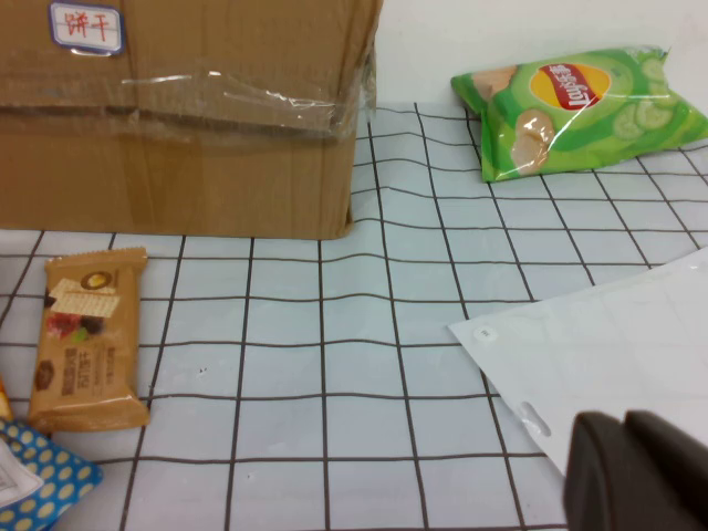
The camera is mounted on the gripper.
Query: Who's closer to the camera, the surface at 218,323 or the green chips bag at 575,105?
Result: the surface at 218,323
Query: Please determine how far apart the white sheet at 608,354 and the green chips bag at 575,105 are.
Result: 22.9 cm
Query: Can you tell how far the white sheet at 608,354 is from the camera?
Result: 43.0 cm
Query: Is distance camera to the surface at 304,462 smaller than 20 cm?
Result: no
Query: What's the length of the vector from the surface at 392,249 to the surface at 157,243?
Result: 16.5 cm
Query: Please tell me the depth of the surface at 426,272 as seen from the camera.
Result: 46.9 cm
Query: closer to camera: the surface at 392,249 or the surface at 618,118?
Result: the surface at 392,249
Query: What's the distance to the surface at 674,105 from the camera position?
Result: 58.1 cm
